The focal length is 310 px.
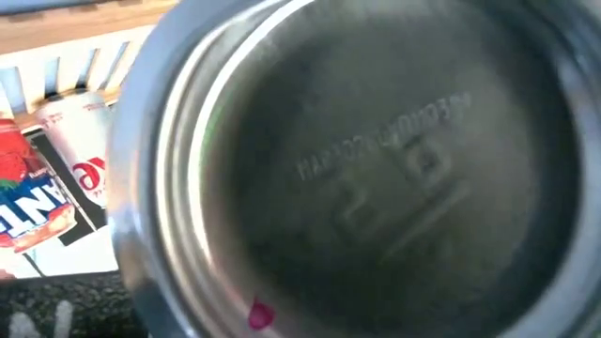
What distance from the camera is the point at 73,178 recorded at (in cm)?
37.6

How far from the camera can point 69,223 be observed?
1.129 feet

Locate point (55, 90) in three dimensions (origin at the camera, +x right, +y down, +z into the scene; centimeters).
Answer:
(-29.2, -9.5, 35.8)

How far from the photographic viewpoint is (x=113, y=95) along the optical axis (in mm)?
425

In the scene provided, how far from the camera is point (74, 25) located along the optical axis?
195mm

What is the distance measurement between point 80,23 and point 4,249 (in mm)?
260

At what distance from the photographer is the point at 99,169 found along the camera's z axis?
372 mm

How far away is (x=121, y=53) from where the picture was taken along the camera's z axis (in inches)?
12.89

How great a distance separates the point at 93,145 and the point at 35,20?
22.5 centimetres

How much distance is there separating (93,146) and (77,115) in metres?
0.043

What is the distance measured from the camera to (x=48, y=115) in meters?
0.366

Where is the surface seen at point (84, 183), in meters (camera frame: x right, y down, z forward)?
(-0.269, 0.016, 0.373)

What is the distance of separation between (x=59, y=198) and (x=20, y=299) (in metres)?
0.391

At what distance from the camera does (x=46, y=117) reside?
1.205 ft

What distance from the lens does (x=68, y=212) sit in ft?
1.128

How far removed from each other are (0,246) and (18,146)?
0.347 feet

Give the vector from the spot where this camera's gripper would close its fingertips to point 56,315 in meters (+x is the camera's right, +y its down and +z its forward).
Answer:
(-0.040, -0.001, -0.073)

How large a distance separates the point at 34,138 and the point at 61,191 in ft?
0.299

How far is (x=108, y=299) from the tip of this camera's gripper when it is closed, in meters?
0.075

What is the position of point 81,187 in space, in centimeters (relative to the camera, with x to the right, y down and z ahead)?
(-27.3, 2.0, 37.5)
